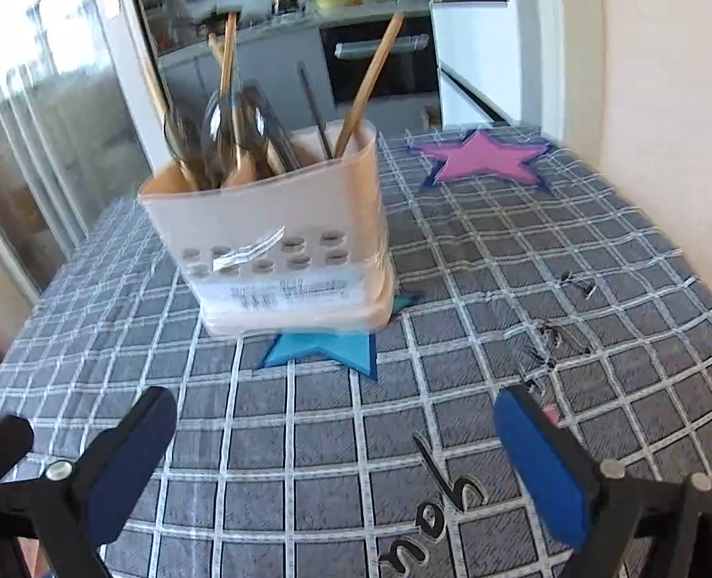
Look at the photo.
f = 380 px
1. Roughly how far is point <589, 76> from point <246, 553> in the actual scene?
Approximately 63.1 cm.
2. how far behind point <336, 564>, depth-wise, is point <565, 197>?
Around 21.6 cm, I think.
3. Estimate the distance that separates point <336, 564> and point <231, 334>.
Roughly 19.3 cm.
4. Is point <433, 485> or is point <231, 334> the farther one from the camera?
I'd go with point <231, 334>.
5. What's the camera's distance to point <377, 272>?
Somewhere near 25.5 cm.
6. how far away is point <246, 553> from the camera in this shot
Somewhere near 16.3 cm.
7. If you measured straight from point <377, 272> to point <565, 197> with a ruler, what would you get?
approx 26.9 cm
